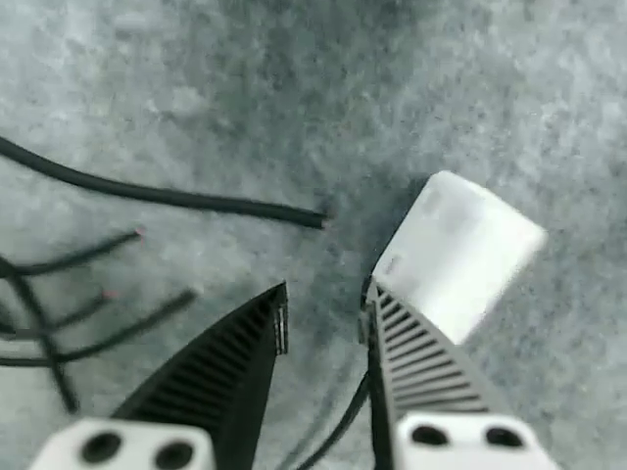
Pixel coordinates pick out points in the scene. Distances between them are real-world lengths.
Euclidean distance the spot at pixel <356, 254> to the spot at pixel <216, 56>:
3 in
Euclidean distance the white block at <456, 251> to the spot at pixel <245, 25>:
3 in
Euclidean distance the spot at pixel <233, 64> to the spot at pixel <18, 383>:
6 in
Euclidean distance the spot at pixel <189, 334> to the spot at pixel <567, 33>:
6 in
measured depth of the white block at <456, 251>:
5 in
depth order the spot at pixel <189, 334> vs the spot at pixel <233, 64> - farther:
the spot at pixel <189, 334>
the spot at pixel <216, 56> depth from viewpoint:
5 in
